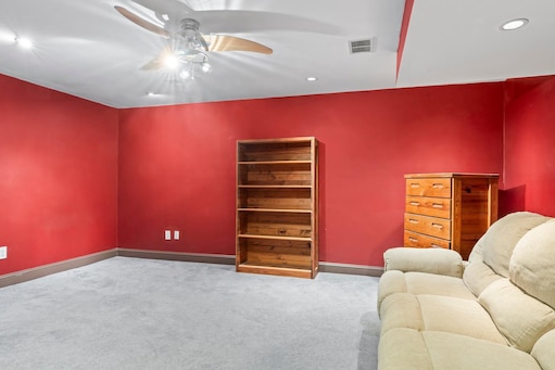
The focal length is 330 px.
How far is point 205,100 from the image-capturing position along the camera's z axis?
447cm

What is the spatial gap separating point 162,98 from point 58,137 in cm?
135

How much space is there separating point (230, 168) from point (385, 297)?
2917mm

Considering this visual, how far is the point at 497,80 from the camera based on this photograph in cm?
349

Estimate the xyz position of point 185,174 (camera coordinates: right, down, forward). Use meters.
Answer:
(-1.31, -0.15, 4.62)

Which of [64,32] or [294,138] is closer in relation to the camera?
[64,32]

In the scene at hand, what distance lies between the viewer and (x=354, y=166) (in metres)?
4.00

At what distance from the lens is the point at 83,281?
3.57 metres

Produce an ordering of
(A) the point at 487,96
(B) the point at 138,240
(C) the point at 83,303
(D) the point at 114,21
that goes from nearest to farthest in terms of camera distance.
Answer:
(D) the point at 114,21
(C) the point at 83,303
(A) the point at 487,96
(B) the point at 138,240

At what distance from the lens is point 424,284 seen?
6.78ft

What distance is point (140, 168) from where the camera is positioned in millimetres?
4810

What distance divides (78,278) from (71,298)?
76cm

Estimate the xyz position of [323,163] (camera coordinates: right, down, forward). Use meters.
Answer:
(0.57, -0.27, 4.09)

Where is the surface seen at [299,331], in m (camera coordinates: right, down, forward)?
(0.16, 1.08, 2.40)

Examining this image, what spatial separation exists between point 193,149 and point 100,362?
307 cm

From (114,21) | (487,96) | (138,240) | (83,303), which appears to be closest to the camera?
(114,21)

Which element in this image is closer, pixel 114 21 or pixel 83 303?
pixel 114 21

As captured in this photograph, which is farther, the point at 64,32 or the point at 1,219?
the point at 1,219

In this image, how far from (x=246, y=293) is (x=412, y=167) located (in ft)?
7.66

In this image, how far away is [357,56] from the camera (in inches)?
115

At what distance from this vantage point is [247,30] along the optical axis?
2419 mm

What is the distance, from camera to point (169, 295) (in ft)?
10.3

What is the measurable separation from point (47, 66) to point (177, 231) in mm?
2470
